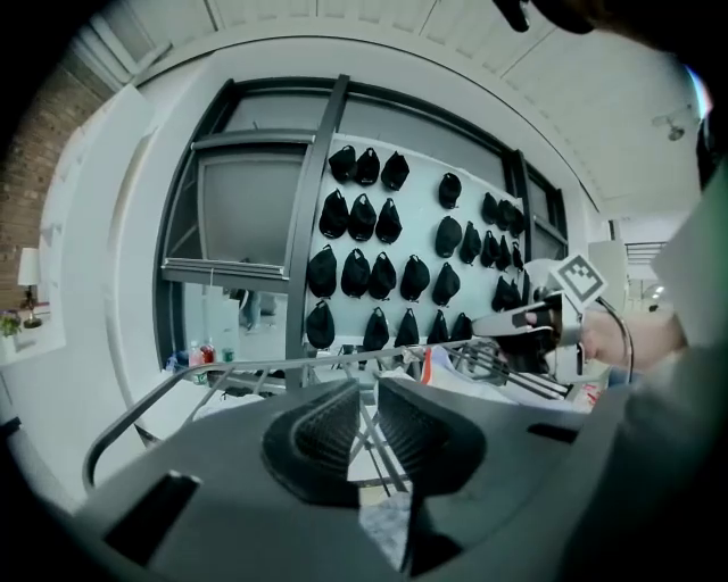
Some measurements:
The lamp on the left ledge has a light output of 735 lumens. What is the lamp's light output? 735 lumens
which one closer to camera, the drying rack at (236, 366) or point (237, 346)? drying rack at (236, 366)
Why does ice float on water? Ice is less dense than liquid water because its molecules form an open crystal structure.
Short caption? Wall of hanging black caps
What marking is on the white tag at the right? It has a black and white square pattern, like a fiducial marker.
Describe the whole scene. A fisheye view from a gripper shows a bright room with a metal rack just ahead. Beyond it, rows of black caps hang in front of a large dark-framed window. Another gripper device with a square marker is at the right, and a lamp stands on a ledge at the left.
